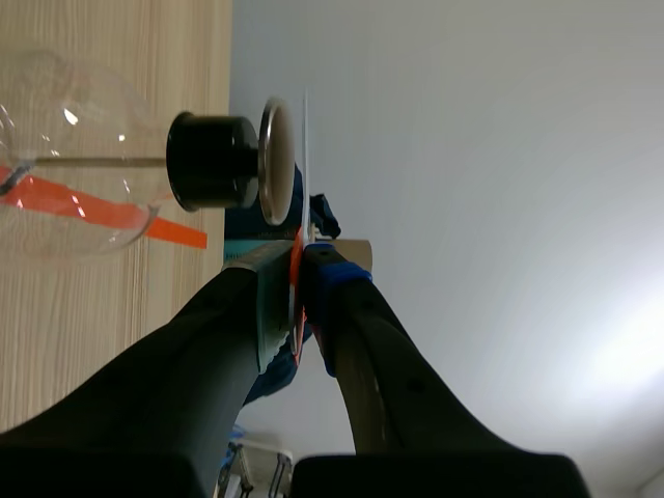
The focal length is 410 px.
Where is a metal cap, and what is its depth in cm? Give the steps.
Position in the image: (275, 160)
Edge pixels: (277, 98), (277, 225)
Size in pixels = 225 - 98 = 127 px
Physical size ~ 4.8 cm
Depth = focal length * physical size / size in pixels = 410 * 4.8 / 127 = 15.5 cm
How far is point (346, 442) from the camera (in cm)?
197.2
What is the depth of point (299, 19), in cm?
84.6
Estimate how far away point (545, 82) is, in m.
0.90
